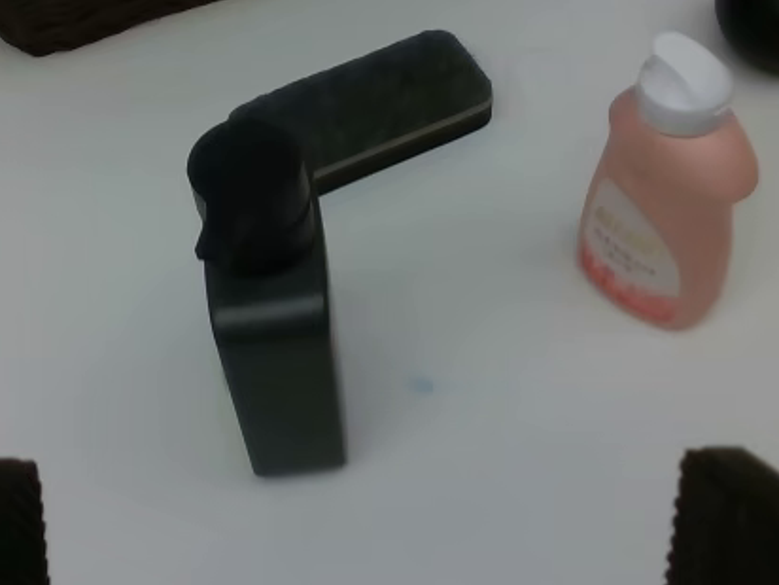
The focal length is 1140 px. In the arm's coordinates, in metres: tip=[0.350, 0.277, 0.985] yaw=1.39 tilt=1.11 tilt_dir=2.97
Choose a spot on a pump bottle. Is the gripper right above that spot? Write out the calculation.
Pump bottle: at (271, 319)
Spot straight below the gripper: below the image
Gap right in the image ≈ -0.017 m
Gap up in the image ≈ 0.102 m
Image right, in the arm's axes = (cos(yaw), sin(yaw)) = (cos(1.39), sin(1.39)) = (0.180, 0.984)
Image up, in the arm's axes = (-sin(yaw), cos(yaw)) = (-0.984, 0.180)
Move = gap right · image right + gap up · image up = -0.017 · (0.180, 0.984) + 0.102 · (-0.984, 0.180) = (-0.103, 0.002) m
Target = tip + move = (0.350, 0.277) + (-0.103, 0.002) = (0.247, 0.279) m
Length of the move = √((-0.103)² + 0.002²) = 0.103 m
Lined up (within 0.02 m)? 0.103 ≥ 0.02, so no
